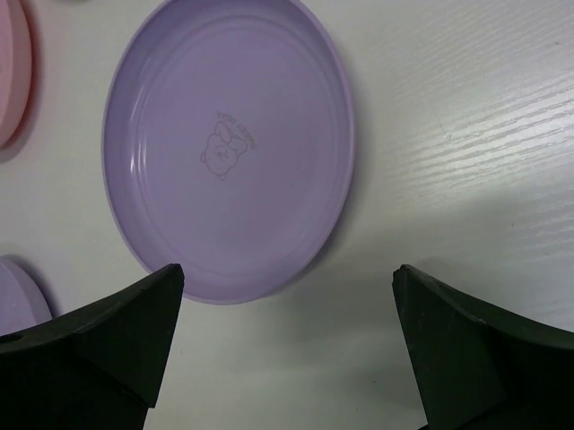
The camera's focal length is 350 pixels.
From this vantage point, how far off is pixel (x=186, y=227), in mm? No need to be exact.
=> around 261 mm
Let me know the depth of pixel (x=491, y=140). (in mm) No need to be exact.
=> around 165 mm
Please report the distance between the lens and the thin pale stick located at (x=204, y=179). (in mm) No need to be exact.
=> thin pale stick not visible
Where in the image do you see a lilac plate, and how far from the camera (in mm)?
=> (x=229, y=147), 236 mm
